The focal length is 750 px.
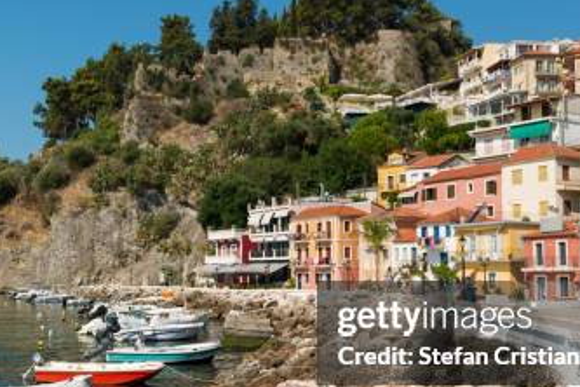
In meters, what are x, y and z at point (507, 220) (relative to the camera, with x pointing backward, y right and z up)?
(-46.28, 13.00, -1.66)

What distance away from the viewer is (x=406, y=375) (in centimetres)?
2001

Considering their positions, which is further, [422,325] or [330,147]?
[330,147]

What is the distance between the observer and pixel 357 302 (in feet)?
120

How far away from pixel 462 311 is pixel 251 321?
27487 mm

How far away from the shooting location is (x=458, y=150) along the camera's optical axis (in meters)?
73.2

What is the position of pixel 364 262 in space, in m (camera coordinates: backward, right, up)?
(-58.15, 5.70, -5.32)

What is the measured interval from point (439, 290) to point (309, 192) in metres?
37.6

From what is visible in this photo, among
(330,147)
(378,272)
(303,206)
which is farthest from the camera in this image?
(330,147)

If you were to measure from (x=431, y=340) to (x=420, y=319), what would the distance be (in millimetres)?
1325

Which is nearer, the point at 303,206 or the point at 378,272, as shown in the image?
the point at 378,272

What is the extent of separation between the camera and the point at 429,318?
24.6 metres

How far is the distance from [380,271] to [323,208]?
26.7ft

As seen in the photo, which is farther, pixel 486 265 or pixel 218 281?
pixel 218 281

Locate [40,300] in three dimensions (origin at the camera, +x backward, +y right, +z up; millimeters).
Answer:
(-73825, -25306, -10903)

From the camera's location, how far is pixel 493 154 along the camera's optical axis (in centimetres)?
5978

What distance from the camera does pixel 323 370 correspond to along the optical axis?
21.4 m

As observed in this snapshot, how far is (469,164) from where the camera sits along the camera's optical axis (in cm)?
5978

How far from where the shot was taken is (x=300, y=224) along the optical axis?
63.8 m

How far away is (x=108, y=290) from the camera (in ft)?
257

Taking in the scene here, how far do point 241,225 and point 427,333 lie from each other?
2065 inches

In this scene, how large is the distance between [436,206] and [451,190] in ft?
5.95

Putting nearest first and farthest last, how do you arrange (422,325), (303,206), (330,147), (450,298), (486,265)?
(422,325)
(450,298)
(486,265)
(303,206)
(330,147)
